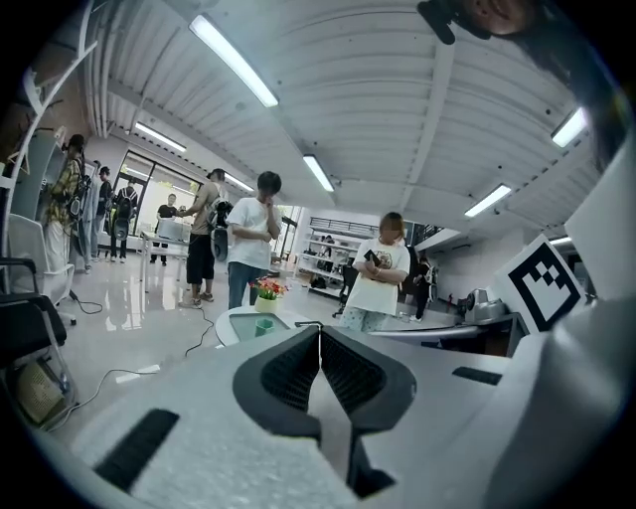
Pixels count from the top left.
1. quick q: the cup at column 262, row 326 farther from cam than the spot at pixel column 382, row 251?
No.
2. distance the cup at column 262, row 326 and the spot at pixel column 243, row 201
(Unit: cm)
Approximately 104.4 centimetres.
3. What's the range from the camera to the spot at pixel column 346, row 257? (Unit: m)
Approximately 3.772 metres.
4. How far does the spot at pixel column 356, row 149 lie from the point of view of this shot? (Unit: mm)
Approximately 2183 millimetres.
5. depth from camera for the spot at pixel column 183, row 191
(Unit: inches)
Approximately 133.1 inches.
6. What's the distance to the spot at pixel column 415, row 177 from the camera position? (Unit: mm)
Approximately 2148 millimetres.
